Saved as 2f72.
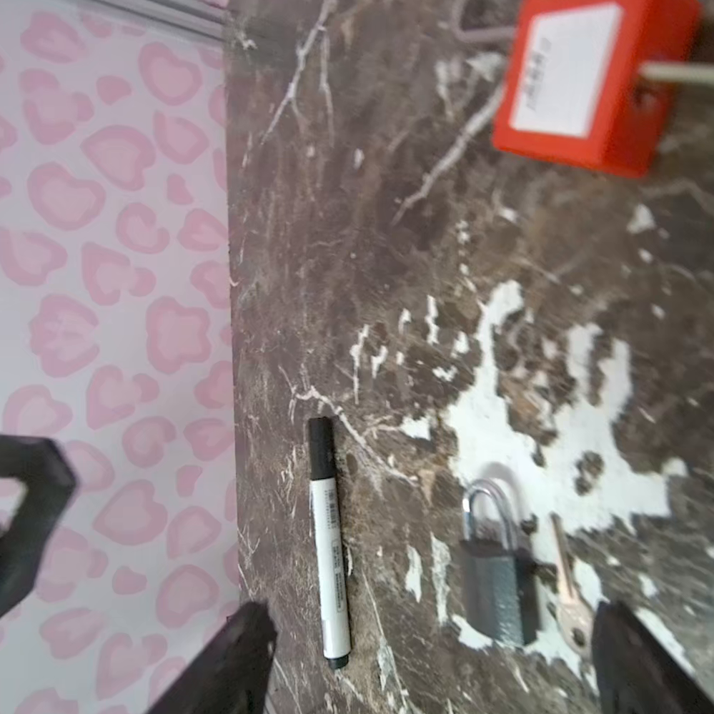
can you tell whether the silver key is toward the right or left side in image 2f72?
right
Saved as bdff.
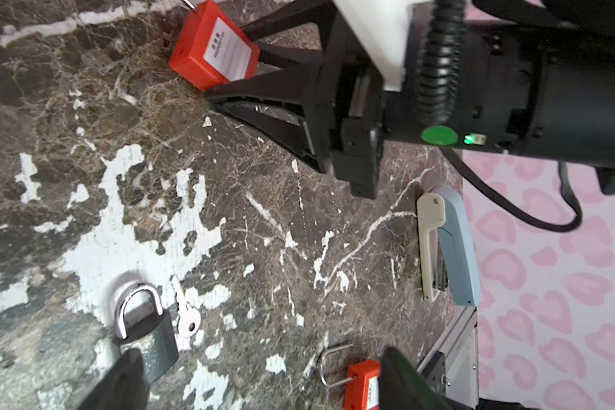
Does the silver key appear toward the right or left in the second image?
left
